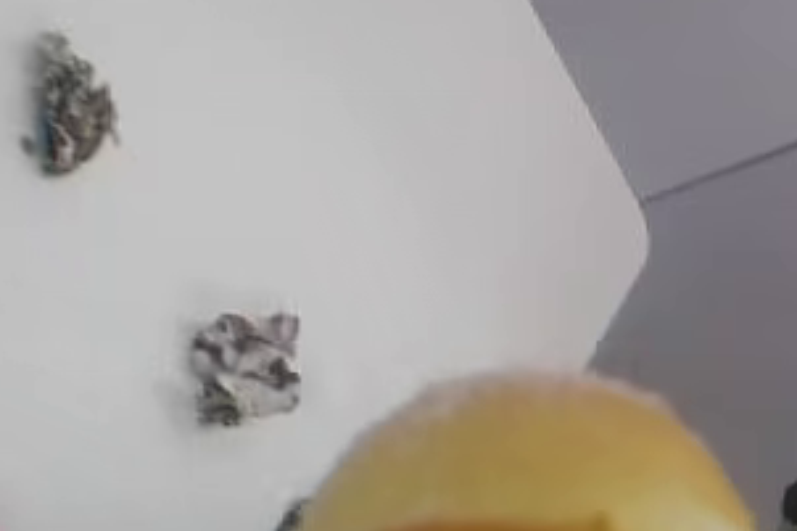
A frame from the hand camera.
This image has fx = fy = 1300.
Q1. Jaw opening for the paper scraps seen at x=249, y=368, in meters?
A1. 0.040m

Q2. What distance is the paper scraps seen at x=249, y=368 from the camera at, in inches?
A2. 19.3in

